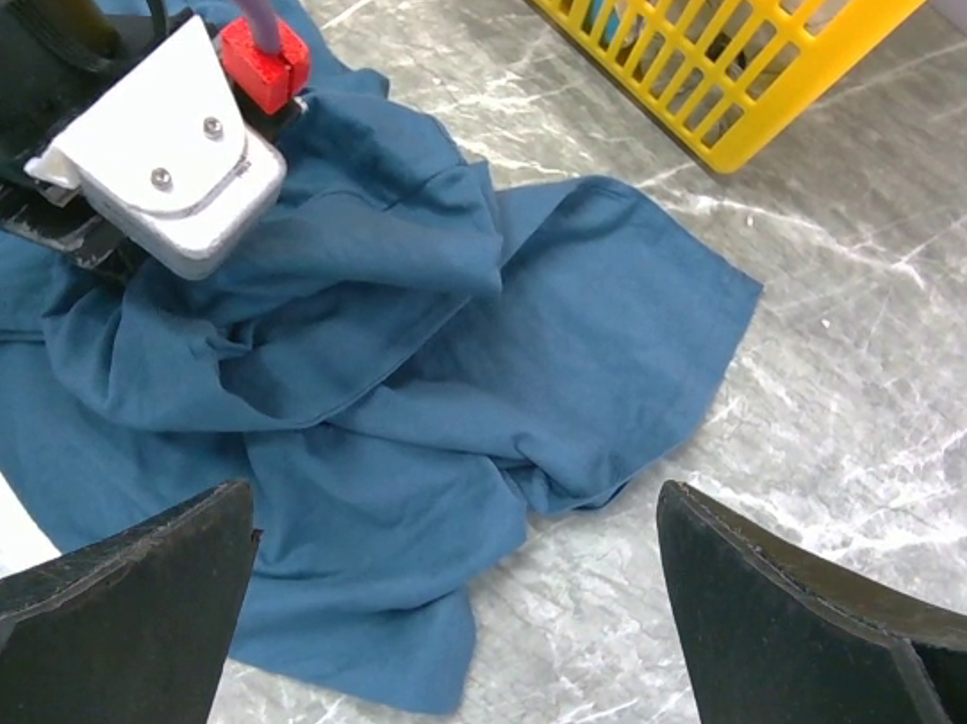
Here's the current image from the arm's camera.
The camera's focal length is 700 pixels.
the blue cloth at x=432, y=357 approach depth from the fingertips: 16.7 cm
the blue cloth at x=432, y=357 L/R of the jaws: left
